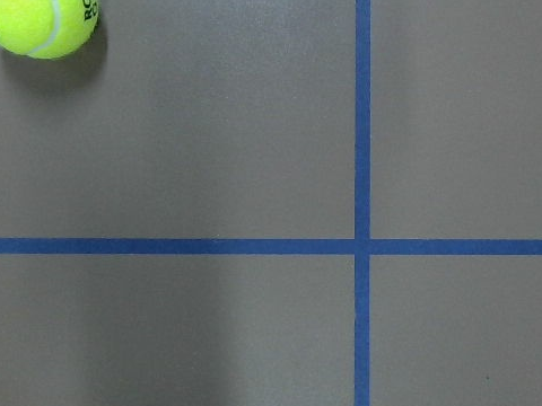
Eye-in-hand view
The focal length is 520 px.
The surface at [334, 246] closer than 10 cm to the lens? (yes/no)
No.

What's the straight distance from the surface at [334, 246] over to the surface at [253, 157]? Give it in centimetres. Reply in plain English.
7.9 cm

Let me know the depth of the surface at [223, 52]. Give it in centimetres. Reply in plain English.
34.0 cm, roughly.

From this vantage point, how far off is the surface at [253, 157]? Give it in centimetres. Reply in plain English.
Depth: 34.1 cm.

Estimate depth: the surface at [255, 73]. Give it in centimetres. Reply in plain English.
It's roughly 34.1 cm from the lens.

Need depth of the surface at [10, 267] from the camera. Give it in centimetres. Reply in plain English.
It's 34.0 cm away.

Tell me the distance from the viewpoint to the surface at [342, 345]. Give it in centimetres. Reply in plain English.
Approximately 34.2 cm.

